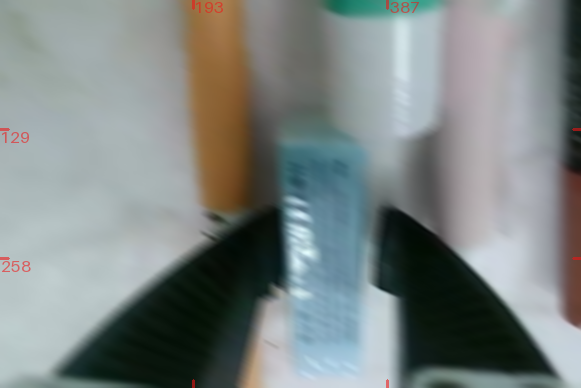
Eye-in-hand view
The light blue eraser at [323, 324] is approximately 0.8 inches in width.
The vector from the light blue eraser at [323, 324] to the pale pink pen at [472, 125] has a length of 2.6 inches.
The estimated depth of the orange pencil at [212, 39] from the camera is 4.9 inches.
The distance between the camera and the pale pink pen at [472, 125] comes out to 5.2 inches.
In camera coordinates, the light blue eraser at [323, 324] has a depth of 5.9 inches.
